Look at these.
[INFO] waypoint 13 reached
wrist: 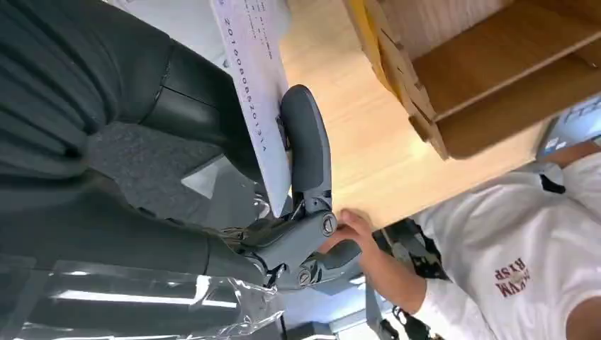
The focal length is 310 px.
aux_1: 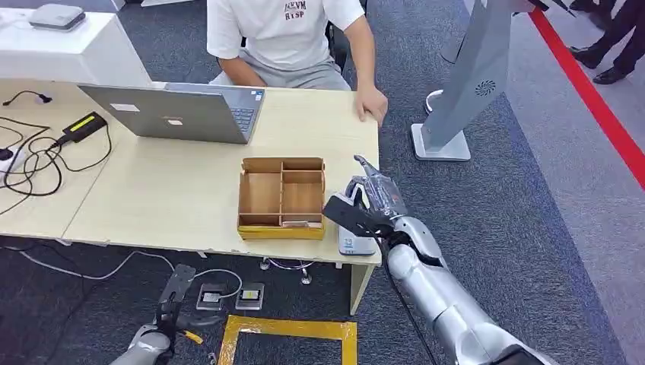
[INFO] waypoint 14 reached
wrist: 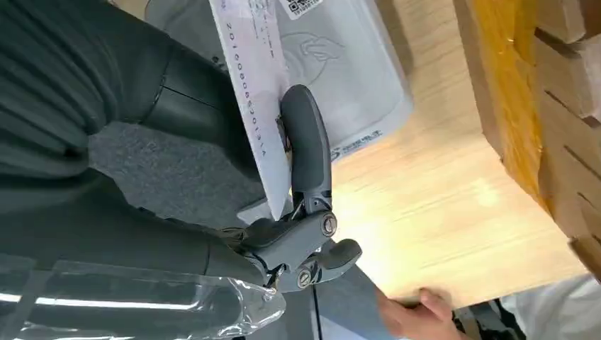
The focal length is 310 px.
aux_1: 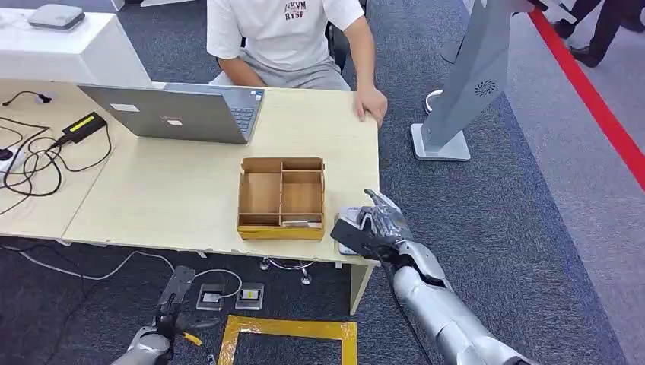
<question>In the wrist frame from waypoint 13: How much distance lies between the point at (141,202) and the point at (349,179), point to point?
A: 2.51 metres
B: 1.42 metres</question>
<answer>B</answer>
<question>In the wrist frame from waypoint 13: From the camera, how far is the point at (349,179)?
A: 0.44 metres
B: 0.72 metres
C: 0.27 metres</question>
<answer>A</answer>
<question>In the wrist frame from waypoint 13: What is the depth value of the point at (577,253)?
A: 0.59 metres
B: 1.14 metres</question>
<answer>A</answer>
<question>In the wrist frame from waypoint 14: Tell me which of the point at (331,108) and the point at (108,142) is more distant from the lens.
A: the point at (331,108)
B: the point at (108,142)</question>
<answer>B</answer>
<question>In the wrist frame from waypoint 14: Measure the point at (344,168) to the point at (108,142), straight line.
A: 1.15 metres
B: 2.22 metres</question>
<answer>A</answer>
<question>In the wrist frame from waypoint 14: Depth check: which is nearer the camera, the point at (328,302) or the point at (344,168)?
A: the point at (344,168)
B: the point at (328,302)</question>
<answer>A</answer>
